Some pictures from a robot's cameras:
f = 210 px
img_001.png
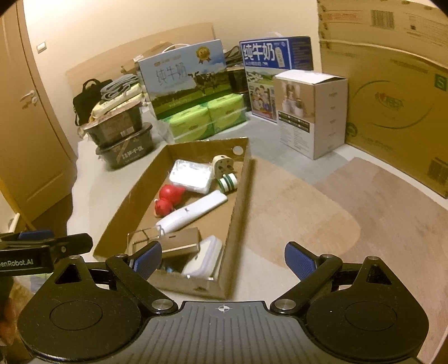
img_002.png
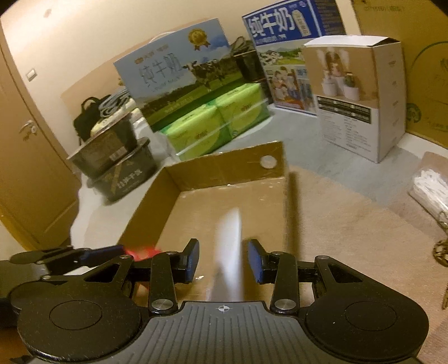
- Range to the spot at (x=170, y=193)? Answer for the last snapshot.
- It's 36.8 cm away.
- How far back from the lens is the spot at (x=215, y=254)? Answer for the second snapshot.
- I'd estimate 26.4 cm.
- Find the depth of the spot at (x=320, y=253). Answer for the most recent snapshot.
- Approximately 21.0 cm.
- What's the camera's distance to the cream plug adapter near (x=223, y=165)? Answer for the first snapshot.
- 43.7 cm.
